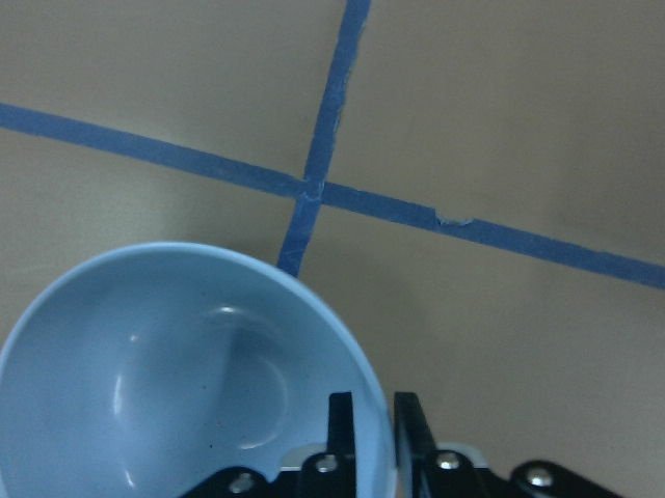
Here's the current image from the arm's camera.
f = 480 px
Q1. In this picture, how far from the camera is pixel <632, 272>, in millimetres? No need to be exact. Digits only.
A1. 214

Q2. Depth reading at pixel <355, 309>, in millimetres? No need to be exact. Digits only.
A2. 213

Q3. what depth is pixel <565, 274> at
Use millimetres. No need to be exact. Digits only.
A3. 214

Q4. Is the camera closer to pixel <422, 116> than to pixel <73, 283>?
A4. no

